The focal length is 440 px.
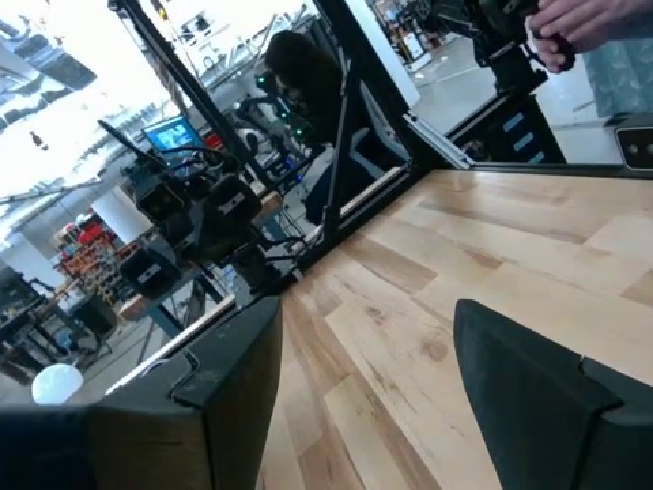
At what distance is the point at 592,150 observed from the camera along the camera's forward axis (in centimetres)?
222.0

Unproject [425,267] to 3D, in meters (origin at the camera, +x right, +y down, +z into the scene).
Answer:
(0.117, 0.027, 0.520)

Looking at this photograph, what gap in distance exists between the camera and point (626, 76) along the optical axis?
2218 millimetres

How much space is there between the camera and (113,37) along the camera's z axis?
13.560ft

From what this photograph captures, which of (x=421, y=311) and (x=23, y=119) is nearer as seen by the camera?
(x=421, y=311)

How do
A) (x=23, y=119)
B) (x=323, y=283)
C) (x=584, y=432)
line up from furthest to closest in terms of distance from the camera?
(x=23, y=119) > (x=323, y=283) > (x=584, y=432)

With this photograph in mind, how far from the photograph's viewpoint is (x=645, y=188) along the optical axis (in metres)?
0.38

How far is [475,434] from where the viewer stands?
0.29 metres

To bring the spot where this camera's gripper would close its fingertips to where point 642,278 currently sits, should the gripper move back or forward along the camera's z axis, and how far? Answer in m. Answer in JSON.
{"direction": "forward", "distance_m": 0.198}

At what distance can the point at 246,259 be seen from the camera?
74.6cm

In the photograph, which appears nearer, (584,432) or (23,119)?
(584,432)

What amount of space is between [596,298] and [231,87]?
4494 millimetres

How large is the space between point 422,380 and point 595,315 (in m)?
0.14

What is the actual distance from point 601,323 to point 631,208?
0.14 m

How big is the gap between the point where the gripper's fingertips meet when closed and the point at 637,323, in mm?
258

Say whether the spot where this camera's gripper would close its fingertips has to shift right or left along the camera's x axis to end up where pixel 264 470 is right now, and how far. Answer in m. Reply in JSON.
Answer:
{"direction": "left", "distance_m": 0.068}

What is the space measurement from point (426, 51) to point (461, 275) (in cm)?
488.4

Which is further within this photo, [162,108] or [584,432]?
[162,108]

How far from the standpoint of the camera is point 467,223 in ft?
1.78

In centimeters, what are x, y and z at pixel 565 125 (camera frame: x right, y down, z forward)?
(147.5, -73.5, 267.7)

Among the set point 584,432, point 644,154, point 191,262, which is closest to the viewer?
point 584,432

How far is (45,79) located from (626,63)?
467.2cm

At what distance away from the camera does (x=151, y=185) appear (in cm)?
55.8

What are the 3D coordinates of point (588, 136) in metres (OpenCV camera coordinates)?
(1.442, -0.595, 2.381)

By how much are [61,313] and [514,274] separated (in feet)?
17.60

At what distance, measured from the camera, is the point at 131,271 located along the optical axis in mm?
561

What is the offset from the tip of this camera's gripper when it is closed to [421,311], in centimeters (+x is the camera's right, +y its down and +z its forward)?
(8.4, 4.8, 33.9)
